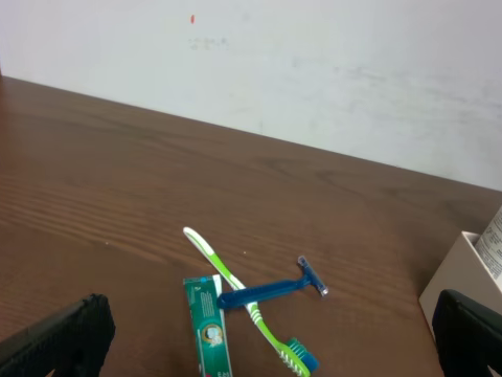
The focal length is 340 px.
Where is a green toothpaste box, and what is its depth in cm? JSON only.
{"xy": [203, 288], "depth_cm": 29.2}
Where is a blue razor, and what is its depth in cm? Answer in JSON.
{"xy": [235, 298], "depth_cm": 28.5}
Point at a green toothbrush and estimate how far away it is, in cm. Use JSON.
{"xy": [291, 351], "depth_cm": 26.0}
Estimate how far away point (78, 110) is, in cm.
56.8
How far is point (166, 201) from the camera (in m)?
0.41
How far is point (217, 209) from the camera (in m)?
0.41
